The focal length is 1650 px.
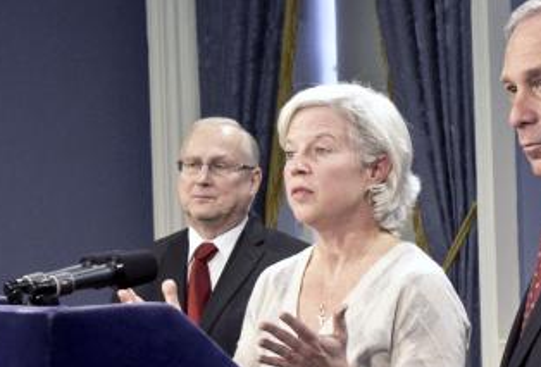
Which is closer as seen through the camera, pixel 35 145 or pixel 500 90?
pixel 500 90

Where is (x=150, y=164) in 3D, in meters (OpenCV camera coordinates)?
(-0.51, -0.08, 7.04)

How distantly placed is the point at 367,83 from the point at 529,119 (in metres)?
4.24

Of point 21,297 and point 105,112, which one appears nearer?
point 21,297

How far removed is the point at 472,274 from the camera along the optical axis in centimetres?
560

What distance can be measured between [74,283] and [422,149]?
3.80 m

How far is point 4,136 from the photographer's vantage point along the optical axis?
6.64m

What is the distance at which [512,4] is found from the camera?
5.55m

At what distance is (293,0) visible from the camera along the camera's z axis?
656 centimetres

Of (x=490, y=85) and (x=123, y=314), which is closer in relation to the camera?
(x=123, y=314)

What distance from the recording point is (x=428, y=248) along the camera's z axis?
575 cm

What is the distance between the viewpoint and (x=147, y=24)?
7052mm

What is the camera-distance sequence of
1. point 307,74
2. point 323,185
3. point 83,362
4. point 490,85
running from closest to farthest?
1. point 83,362
2. point 323,185
3. point 490,85
4. point 307,74

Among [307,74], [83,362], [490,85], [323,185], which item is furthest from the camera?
[307,74]

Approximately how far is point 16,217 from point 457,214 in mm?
1927

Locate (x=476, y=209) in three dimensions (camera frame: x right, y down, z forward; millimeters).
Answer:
(703, 87, 5611)

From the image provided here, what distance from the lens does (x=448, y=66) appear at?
5.71 meters

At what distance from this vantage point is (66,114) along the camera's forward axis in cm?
681

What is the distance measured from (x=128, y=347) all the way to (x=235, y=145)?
2335 mm

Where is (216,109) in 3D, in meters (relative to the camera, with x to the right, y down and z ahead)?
(-0.22, -0.30, 6.78)

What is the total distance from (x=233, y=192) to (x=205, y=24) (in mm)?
2857

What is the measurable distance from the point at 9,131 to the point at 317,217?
4100 millimetres

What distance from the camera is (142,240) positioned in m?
6.95
